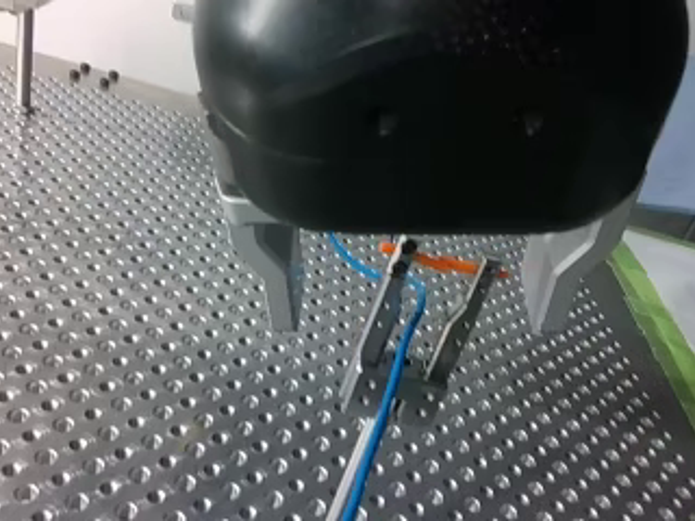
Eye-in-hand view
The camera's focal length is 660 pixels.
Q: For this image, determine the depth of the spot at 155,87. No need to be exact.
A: 0.72 m
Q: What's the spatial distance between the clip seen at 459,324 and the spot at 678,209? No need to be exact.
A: 0.70 m
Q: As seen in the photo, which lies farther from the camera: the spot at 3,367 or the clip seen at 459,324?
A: the spot at 3,367
